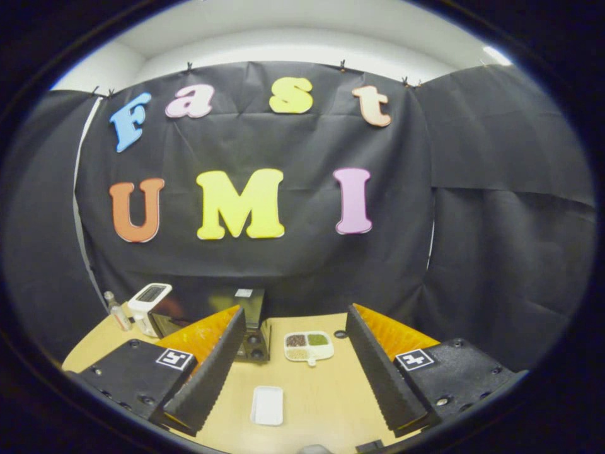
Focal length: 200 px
Point (255,237) lies at roughly 31.1 inches from the camera.
Of point (279,377) and point (448,214), the more remote from the camera is point (448,214).
The actual distance between point (448,214) and point (431,183) is close to 7.9 inches.
Point (331,239) appears at a camera distance of 32.3 inches.
Relative to the camera, point (431,183) sits at a depth of 32.6 inches.
